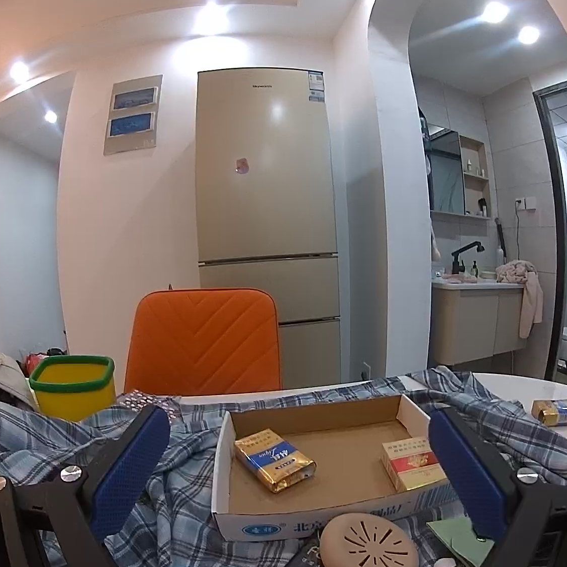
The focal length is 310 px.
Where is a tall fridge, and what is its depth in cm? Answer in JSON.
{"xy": [263, 158], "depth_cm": 105.0}
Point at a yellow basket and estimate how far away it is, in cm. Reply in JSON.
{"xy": [73, 387], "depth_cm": 34.1}
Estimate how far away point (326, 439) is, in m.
0.38
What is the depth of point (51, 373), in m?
0.39
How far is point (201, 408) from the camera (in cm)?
46.5
